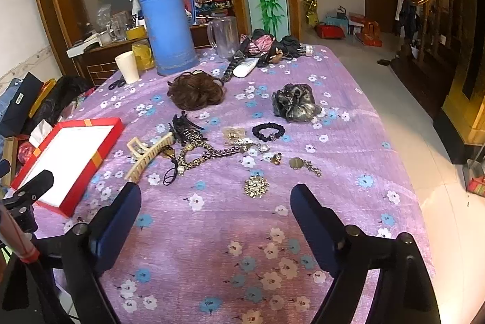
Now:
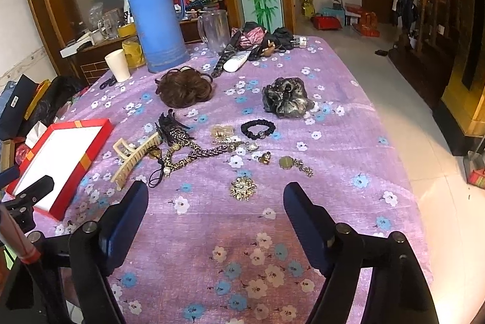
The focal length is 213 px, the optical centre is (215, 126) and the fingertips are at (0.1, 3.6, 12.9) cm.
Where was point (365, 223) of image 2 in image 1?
[371, 219]
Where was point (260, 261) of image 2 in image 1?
[274, 254]
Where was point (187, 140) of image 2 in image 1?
[201, 140]
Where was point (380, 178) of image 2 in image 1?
[383, 179]
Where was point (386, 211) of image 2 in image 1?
[390, 209]
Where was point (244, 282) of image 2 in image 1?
[259, 275]
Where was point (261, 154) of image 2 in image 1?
[272, 155]
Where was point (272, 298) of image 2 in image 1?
[287, 289]
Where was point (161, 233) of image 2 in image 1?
[176, 229]
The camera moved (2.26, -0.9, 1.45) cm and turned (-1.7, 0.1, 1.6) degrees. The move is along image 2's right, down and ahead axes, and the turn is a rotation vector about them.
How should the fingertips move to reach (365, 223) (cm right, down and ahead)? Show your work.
Match in image 1: (371, 219)
Lens distortion: large, but it mostly cancels out here
Corrected for the turn = (371, 219) rotated by (1.7, -0.1, -1.6) degrees = (371, 207)
Shift in y = 207 − 223 = -16 px
Pixels from centre = 207 − 126 = 81 px
Depth = (focal length × move down − pixels from centre × move ahead) / shift = (213 × (-0.9) − 81 × 1.45) / (-16) = (-191.7 − 117.45) / (-16) = -309.15 / (-16) = 19.3 cm
Right of the camera ≈ 18.6 cm
Down from the camera ≈ 11.9 cm
From the fingertips = (right, down, depth) − fingertips = (18.6, 11.9, 19.3) − (0.1, 3.6, 12.9) = (18.5, 8.3, 6.4) cm
Between the fingers? no
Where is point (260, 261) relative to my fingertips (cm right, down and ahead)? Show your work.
Match in image 1: (274, 254)
Lens distortion: large, but it mostly cancels out here
Corrected for the turn = (274, 254) rotated by (1.7, -0.1, -1.6) degrees = (276, 244)
Shift in y = 244 − 261 = -17 px
Pixels from centre = 244 − 126 = 118 px
Depth = (focal length × move down − pixels from centre × move ahead) / shift = (213 × (-0.9) − 118 × 1.45) / (-17) = (-191.7 − 171.1) / (-17) = -362.8 / (-17) = 21.3 cm
Right of the camera ≈ 5.4 cm
Down from the camera ≈ 16.0 cm
From the fingertips = (right, down, depth) − fingertips = (5.4, 16.0, 21.3) − (0.1, 3.6, 12.9) = (5.3, 12.4, 8.4) cm
Between the fingers? no
